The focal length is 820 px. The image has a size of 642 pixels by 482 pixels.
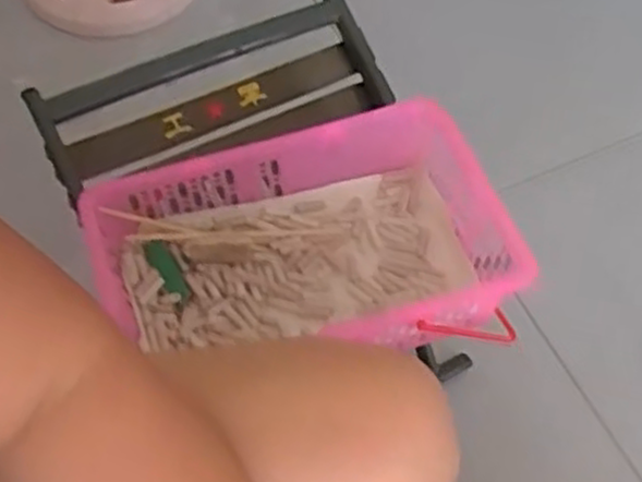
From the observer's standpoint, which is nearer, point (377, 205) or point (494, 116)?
point (377, 205)

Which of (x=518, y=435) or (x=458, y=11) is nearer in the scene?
(x=518, y=435)

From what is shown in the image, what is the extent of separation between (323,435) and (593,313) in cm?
129.7

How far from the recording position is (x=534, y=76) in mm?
1577

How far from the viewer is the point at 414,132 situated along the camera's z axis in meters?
0.710

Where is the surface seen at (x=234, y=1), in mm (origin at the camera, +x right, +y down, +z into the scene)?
(-153, -425, 1456)

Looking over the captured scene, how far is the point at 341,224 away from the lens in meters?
0.746

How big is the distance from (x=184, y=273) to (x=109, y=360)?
0.322 m

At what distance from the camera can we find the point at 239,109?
81.1 centimetres

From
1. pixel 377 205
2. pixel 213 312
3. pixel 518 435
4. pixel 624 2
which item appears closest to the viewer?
pixel 213 312

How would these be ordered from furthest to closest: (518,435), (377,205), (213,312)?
(518,435) → (377,205) → (213,312)

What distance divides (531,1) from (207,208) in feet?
3.339

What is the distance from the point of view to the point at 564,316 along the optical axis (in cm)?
161.2

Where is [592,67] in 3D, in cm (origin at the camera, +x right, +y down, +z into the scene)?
(51.6, -33.0, 154.6)

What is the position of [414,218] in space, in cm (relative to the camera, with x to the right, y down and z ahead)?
(8.6, -2.1, 75.3)

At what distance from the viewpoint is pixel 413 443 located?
1.429 ft

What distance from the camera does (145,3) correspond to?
1222mm

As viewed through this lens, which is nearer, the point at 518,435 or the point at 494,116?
the point at 518,435

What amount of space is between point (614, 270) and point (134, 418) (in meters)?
1.395

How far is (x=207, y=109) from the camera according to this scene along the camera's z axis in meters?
0.801

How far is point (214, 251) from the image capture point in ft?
2.322

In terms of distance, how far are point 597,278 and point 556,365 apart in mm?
676

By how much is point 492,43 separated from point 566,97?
0.590ft
